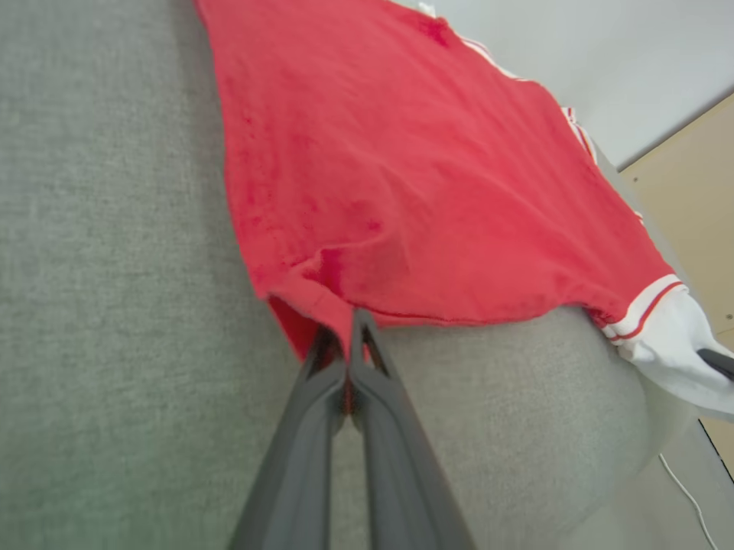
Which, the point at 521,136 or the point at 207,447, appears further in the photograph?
the point at 521,136

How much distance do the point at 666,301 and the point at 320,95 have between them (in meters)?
0.283

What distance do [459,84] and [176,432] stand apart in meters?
0.266

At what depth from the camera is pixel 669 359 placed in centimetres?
27.1

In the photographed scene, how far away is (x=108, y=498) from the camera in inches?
3.22

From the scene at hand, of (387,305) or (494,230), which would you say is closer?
(387,305)

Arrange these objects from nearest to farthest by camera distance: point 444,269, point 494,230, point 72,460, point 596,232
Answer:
1. point 72,460
2. point 444,269
3. point 494,230
4. point 596,232

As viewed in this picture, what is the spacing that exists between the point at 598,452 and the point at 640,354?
8.2 cm

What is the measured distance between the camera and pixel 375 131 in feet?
0.603

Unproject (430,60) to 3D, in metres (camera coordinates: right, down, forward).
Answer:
(0.042, -0.143, 0.249)

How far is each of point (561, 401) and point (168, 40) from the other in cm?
26.8

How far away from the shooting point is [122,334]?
0.096m

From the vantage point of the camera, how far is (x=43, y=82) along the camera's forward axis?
110mm

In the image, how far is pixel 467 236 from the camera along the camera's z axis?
0.645 feet

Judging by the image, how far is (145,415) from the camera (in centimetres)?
9.2

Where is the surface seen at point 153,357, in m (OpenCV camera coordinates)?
(-0.058, 0.023, 0.098)

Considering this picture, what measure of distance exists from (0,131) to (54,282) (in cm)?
5.1

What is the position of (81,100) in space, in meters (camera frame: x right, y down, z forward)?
(-0.096, -0.059, 0.115)

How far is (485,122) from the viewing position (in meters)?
0.262

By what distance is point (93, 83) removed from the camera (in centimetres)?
12.0

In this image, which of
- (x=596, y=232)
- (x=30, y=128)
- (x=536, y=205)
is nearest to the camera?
(x=30, y=128)

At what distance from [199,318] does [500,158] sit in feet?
0.714

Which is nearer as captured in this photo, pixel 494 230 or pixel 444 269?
pixel 444 269
